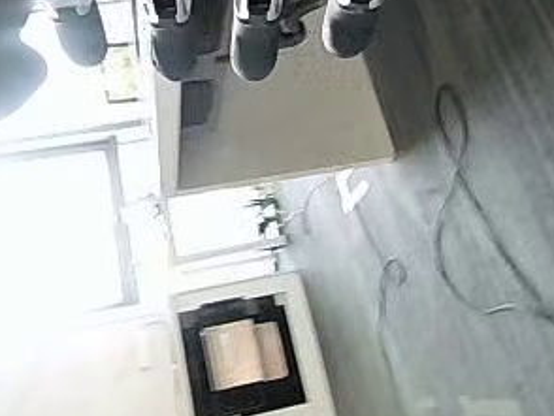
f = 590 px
Please give distance of the spot at pixel x=391, y=213 from the spot at pixel x=458, y=317. [m]

~0.38 m

Which sits in front relative to the camera, the spot at pixel x=543, y=81 or the spot at pixel x=519, y=388?

That would be the spot at pixel x=543, y=81.

Along the optical axis, what's the offset from the spot at pixel x=500, y=345 to the spot at pixel x=407, y=364, in m?

About 0.52 m further away.

Is distance camera to the spot at pixel x=458, y=140 smaller than 0.8 m? Yes or no?

No.

Distance from camera to the spot at pixel x=458, y=317: does it exceed 1.1 m? Yes or no?

Yes.

Where along the depth axis is the spot at pixel x=391, y=213, counting from the camera, in m?

About 1.82 m.

Give the 3D distance separating the spot at pixel x=500, y=345 and the spot at pixel x=543, y=81. [m]

The distance is about 0.61 m.

